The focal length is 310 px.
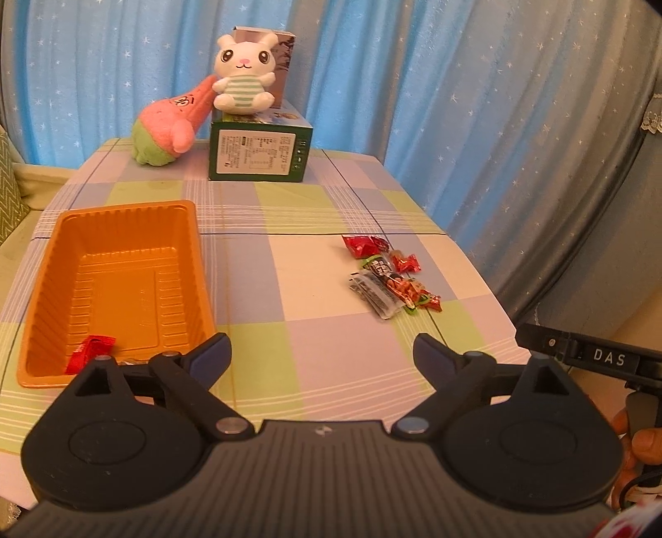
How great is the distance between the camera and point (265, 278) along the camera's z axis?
43.0 centimetres

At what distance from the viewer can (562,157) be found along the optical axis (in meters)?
0.852

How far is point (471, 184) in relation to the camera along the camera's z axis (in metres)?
1.040

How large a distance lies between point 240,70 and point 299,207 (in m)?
0.301

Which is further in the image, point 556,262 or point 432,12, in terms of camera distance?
point 556,262

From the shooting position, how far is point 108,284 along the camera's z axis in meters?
0.344

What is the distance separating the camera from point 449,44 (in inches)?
27.73

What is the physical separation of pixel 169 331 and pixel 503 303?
61.15 inches

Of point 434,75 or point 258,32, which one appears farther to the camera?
point 434,75

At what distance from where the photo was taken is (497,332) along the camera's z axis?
44.5cm

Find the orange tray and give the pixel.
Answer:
(50, 265)

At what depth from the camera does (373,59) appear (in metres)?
0.755

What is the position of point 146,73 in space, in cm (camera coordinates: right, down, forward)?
(-54.8, -58.2, 70.8)

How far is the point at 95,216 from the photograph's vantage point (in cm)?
34.7

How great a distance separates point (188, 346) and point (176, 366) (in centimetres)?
26.3

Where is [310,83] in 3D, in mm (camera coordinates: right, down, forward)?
(-37, -490, 749)

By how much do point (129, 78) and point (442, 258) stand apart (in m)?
1.045

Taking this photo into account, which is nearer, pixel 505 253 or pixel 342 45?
pixel 342 45
